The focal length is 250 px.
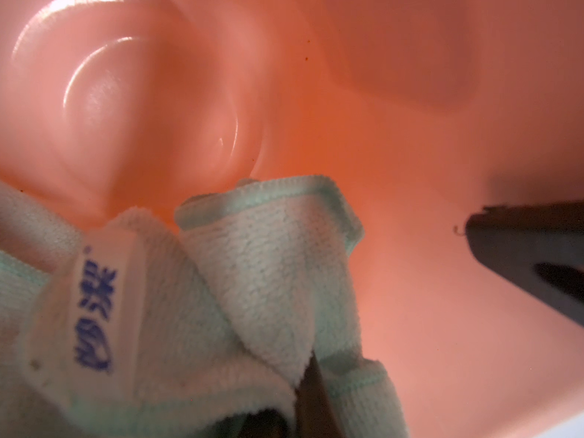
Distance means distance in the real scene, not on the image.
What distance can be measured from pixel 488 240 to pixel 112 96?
189 mm

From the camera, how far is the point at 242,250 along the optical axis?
70 mm

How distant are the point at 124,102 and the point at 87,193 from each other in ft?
0.18

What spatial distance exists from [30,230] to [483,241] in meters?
0.17

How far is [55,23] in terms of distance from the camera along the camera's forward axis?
11.5 cm

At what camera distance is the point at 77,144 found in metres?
0.14

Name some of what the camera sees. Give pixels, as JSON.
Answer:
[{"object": "mint-green cloth", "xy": [262, 267]}]

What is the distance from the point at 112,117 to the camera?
145 millimetres

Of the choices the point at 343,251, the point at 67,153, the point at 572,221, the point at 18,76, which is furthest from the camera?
the point at 67,153

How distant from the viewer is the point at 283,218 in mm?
77

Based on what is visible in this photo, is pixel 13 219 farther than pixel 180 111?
No

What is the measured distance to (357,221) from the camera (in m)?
0.09

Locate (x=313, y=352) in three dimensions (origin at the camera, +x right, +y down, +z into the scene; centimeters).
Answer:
(0.6, 3.8, 7.6)

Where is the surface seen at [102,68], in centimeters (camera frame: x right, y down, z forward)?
(-10.4, -7.7, 13.3)

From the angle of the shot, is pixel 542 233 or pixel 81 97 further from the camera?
pixel 81 97

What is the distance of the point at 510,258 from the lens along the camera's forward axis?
0.07 metres

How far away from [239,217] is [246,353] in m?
0.04

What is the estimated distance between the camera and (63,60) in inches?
4.86
